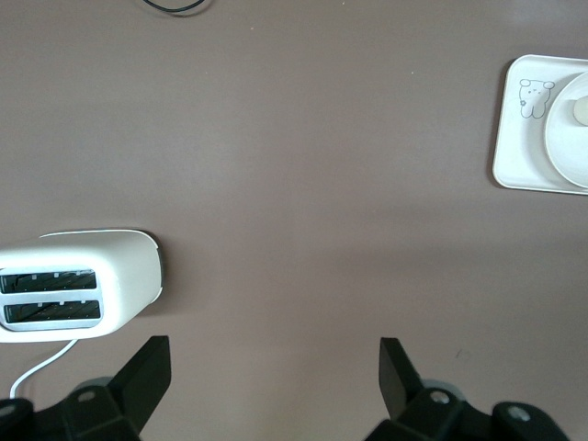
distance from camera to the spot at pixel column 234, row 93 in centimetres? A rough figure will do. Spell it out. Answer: sixty centimetres
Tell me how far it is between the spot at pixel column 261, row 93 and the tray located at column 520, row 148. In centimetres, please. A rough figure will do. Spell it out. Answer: forty-six centimetres
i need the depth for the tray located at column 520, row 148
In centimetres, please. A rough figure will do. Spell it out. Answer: sixty-one centimetres
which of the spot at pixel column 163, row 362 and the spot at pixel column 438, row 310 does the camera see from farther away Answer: the spot at pixel column 438, row 310
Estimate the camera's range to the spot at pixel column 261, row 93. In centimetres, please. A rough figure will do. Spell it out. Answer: sixty centimetres
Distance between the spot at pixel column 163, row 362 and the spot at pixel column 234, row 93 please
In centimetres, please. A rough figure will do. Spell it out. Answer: fifty-three centimetres
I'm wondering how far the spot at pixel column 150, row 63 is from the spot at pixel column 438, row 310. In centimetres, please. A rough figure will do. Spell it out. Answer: sixty-six centimetres
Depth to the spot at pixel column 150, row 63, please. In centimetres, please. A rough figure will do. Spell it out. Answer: fifty-nine centimetres
